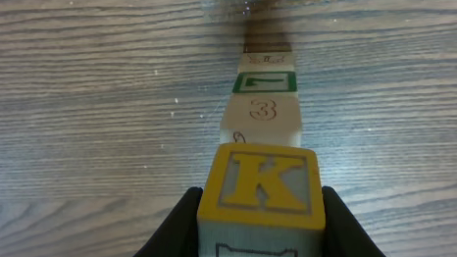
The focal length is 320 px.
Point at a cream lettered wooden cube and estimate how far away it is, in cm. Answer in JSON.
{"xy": [261, 216], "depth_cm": 7.5}
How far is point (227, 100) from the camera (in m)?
0.21
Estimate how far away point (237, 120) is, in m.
0.12
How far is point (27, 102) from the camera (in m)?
0.22
